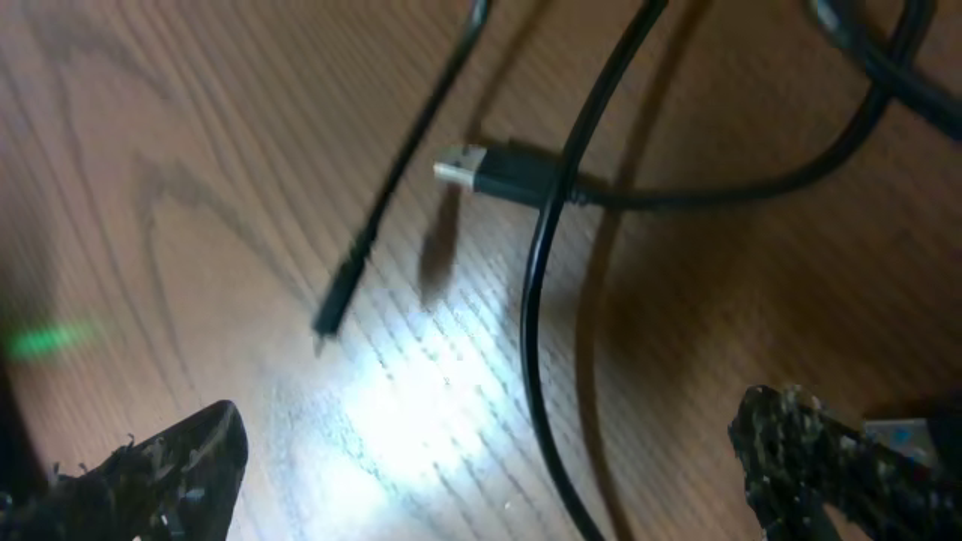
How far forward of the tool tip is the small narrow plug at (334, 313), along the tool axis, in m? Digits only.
0.077

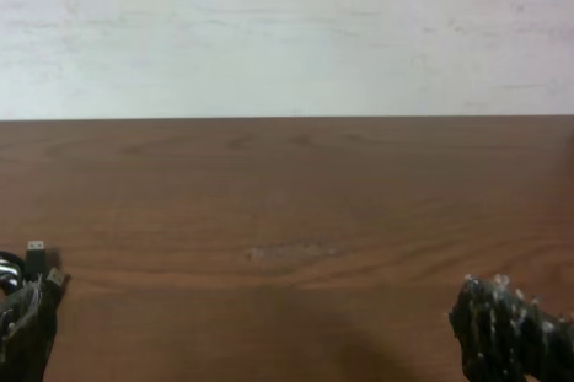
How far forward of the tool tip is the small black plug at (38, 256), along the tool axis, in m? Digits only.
0.195

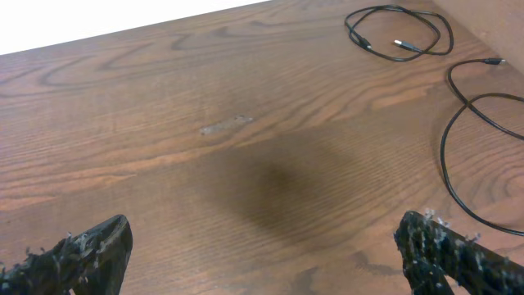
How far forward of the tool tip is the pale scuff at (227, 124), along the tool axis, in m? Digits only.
0.313

